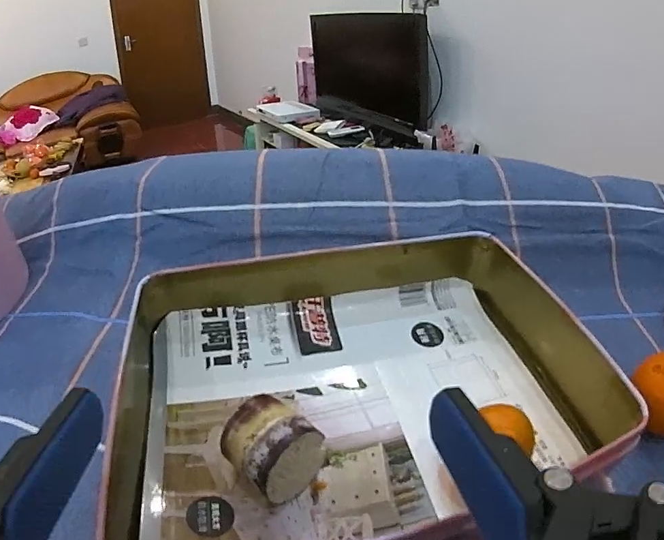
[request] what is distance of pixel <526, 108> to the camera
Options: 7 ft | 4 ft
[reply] 4 ft
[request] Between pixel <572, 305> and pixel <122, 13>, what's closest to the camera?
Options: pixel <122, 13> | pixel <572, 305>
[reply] pixel <572, 305>
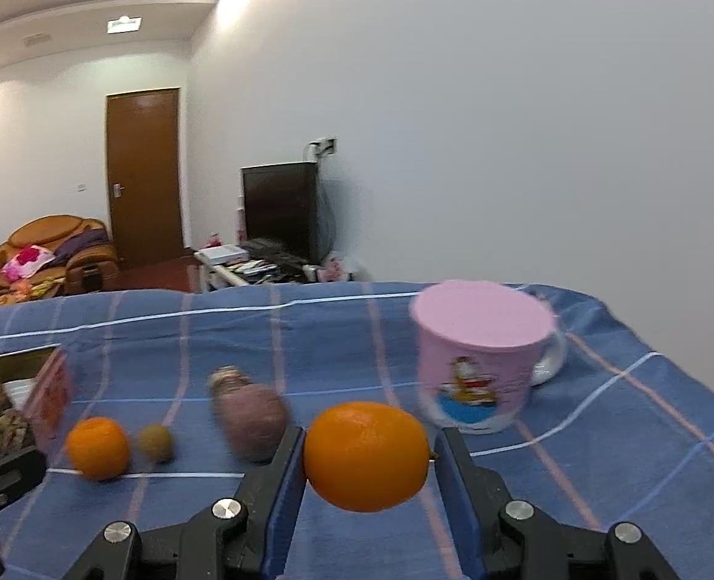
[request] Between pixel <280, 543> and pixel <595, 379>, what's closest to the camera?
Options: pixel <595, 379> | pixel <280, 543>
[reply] pixel <280, 543>
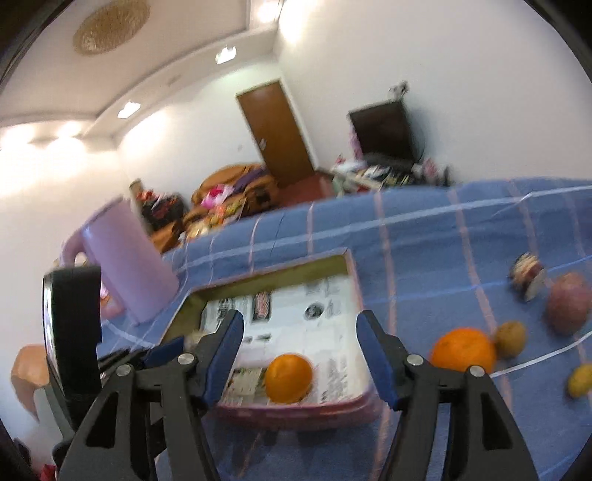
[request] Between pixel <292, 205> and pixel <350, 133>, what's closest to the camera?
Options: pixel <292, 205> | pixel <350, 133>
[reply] pixel <350, 133>
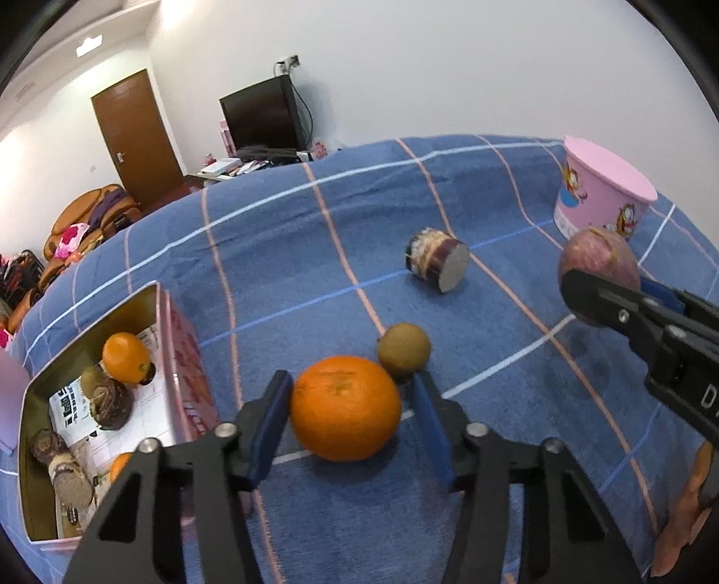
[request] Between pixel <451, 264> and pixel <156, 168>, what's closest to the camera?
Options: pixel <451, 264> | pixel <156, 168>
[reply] pixel <451, 264>
